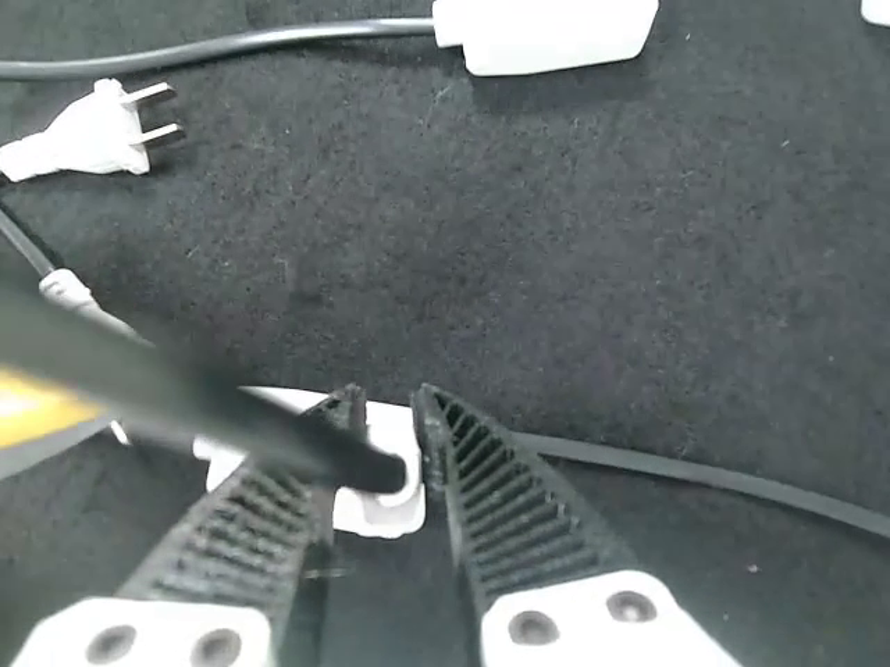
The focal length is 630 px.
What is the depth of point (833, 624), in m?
0.148
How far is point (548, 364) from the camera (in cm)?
16.2
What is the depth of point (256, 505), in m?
0.094
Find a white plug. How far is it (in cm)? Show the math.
Position in the image: (98, 138)
Endpoints: (87, 94), (92, 173)
Size in the image = √((92 - 87)² + (173 - 94)²) = 79 px
True size ≈ 2.1 cm
Depth = focal length × true size / size in the image = 630 × 2.1 / 79 = 16.7 cm
